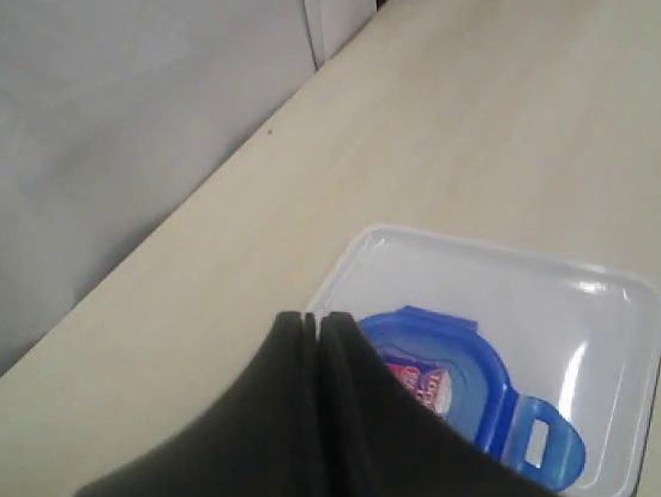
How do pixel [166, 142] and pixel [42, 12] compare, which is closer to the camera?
pixel [42, 12]

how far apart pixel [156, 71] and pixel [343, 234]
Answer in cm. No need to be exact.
27

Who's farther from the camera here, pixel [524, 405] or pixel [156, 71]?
pixel [156, 71]

